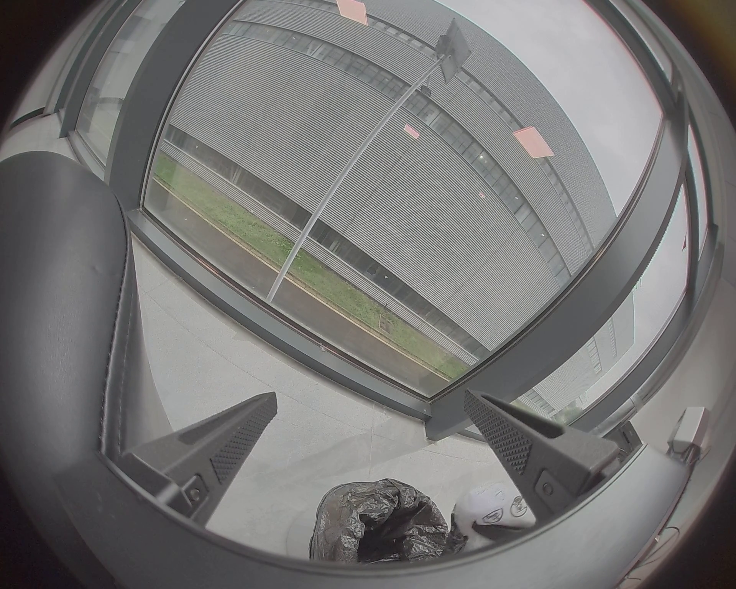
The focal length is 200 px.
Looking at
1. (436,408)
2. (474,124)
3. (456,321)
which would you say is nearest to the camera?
(474,124)

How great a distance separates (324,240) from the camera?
1.654 feet

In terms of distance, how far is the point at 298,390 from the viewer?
0.521 meters

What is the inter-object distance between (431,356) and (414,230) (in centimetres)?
43.5

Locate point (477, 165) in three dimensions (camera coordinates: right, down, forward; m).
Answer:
(0.264, -0.315, 0.390)

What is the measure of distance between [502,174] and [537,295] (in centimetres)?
40.2

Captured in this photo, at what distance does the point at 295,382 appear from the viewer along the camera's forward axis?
532 millimetres

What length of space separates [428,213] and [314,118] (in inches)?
14.23

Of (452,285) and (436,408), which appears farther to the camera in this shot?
(436,408)

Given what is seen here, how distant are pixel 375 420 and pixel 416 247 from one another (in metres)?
0.560

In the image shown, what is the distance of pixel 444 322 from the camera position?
599 millimetres

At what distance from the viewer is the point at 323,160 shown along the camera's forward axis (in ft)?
1.352

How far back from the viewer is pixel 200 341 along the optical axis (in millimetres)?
423

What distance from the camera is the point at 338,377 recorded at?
613 millimetres

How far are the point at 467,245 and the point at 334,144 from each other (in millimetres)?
420

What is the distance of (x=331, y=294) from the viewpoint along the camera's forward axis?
576 millimetres

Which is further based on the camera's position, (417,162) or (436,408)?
(436,408)

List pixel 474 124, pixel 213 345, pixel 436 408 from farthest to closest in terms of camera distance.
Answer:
1. pixel 436 408
2. pixel 213 345
3. pixel 474 124

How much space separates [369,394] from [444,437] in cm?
36.2

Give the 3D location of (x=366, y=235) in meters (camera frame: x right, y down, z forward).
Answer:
(-0.004, -0.151, 0.493)

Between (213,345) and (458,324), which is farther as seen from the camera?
(458,324)

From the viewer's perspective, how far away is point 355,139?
1.266ft

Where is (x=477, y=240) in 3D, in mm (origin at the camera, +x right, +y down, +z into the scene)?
(291, -145, 475)
